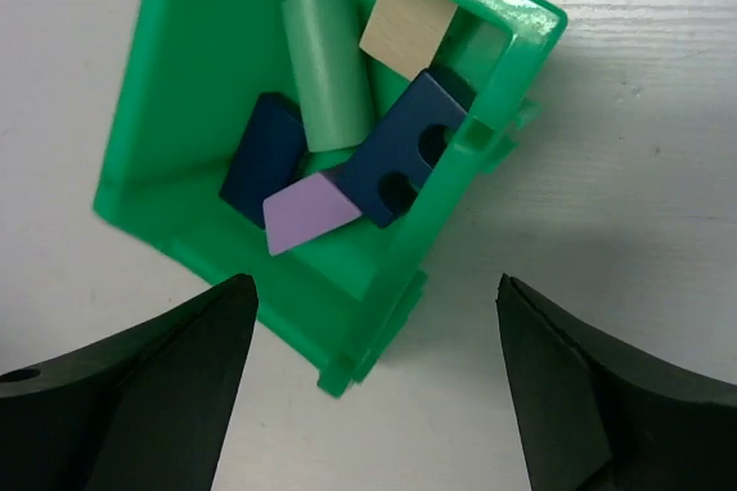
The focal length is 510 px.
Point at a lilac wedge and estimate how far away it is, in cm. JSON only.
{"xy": [308, 211], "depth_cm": 21.7}
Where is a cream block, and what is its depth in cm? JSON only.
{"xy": [409, 23], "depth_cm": 18.5}
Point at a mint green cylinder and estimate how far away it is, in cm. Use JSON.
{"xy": [327, 68], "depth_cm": 19.5}
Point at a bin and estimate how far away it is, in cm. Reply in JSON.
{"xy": [179, 217], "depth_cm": 23.2}
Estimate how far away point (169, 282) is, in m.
0.306
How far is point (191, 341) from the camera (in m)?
0.104
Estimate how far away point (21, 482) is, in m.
0.060
